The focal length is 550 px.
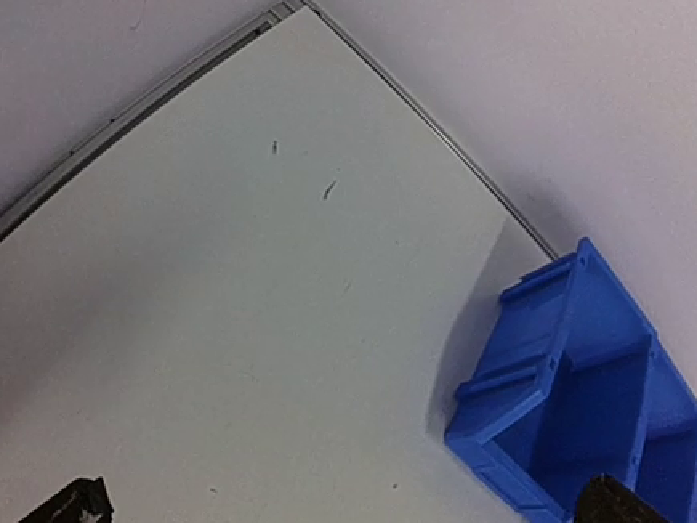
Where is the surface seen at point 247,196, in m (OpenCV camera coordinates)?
(-0.082, -0.052, 0.437)

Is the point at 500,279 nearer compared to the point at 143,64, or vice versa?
the point at 143,64

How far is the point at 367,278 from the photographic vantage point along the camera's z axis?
48.0 cm

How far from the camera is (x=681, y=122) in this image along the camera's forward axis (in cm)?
51.7

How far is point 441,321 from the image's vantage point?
51.3cm

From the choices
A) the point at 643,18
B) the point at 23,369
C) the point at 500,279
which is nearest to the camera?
the point at 23,369

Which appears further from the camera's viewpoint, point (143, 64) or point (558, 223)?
point (558, 223)

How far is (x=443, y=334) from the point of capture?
20.03 inches

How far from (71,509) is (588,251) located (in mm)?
521

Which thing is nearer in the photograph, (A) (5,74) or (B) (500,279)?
(A) (5,74)

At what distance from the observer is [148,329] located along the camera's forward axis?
1.149ft

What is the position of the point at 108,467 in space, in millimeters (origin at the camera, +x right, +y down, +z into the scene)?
(-148, 129, 301)

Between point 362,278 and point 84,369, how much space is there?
0.248 meters

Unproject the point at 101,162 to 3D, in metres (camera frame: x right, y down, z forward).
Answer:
(-0.182, -0.072, 0.371)

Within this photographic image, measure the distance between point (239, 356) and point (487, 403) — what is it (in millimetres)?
207

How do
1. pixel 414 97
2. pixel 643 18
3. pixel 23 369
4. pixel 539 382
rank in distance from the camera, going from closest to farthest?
1. pixel 23 369
2. pixel 539 382
3. pixel 643 18
4. pixel 414 97

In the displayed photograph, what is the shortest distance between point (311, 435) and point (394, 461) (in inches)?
3.18

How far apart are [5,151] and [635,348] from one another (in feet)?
1.961

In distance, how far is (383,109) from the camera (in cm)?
58.1

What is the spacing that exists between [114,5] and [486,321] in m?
0.451

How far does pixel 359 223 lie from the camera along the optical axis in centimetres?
49.8

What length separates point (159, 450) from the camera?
0.325m

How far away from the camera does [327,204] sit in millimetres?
485
